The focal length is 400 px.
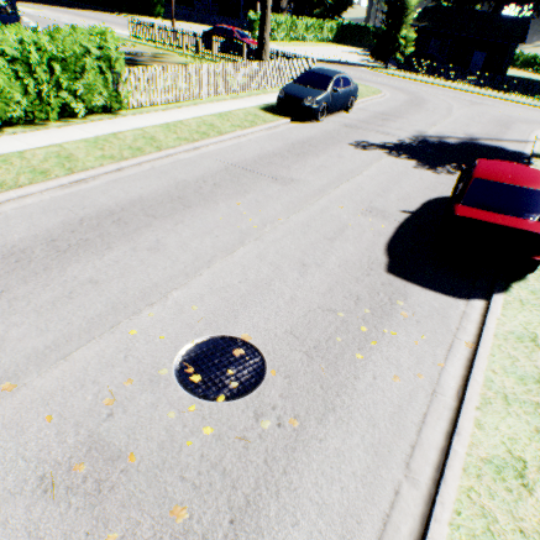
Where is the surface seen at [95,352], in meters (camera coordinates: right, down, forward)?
(-2.15, 1.05, 5.01)

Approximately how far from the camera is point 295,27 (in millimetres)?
48739

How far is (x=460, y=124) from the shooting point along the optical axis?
2028 cm

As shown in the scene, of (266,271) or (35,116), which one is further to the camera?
(35,116)

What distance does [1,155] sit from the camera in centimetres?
983

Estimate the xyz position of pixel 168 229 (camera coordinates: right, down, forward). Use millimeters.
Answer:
(-1916, -746, 7879)

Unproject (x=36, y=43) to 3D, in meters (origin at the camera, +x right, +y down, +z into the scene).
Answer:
(-6.15, -5.94, 11.63)

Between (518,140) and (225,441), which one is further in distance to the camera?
(518,140)

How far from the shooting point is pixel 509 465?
13.0 feet

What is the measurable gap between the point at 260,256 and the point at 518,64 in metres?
78.0

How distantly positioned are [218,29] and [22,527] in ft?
112

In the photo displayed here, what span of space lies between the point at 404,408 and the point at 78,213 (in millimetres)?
6929

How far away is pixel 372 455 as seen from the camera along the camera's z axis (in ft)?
13.4

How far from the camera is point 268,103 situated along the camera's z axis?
18.3 meters

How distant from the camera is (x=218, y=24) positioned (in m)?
55.0

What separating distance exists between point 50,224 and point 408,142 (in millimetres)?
13208

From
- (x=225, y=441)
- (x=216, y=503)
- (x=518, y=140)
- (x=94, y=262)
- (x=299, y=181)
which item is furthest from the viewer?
(x=518, y=140)

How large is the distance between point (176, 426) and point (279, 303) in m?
2.60

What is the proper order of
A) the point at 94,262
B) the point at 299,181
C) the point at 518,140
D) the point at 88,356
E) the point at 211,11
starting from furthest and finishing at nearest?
the point at 211,11 → the point at 518,140 → the point at 299,181 → the point at 94,262 → the point at 88,356

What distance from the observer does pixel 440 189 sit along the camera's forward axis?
38.0ft

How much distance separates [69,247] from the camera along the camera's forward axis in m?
6.99

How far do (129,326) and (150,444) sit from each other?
1.90 m

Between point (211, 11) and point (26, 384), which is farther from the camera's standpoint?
point (211, 11)
